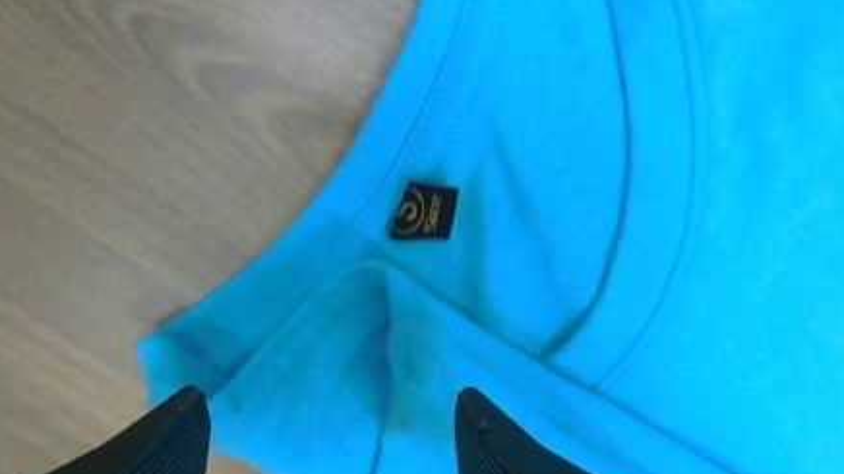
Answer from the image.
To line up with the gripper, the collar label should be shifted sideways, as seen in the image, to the left.
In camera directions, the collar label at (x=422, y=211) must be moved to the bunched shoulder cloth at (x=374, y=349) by 1.3 centimetres to the left, 3.8 centimetres down and 1.3 centimetres forward.
